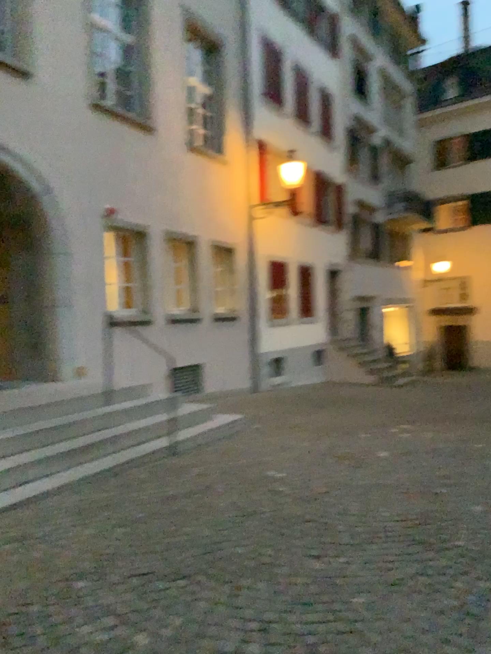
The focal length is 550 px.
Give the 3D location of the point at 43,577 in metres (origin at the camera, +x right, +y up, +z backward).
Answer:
(-1.08, -1.38, -2.93)

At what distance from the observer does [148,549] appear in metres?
3.34

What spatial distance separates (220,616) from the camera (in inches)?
103

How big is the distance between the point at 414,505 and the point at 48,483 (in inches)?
114

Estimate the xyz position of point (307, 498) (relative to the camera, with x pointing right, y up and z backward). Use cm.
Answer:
(50, -144, -440)

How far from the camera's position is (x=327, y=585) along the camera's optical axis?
296 cm

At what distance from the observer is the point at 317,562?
324 cm

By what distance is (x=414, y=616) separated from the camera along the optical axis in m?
2.67

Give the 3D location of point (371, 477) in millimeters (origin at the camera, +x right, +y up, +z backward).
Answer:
(1142, -1428, -4941)

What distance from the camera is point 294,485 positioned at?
4.72 metres

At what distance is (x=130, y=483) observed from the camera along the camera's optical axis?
459cm

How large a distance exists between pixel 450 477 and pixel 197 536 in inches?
100

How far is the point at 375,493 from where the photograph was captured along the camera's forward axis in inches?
178

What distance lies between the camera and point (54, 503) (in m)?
4.05
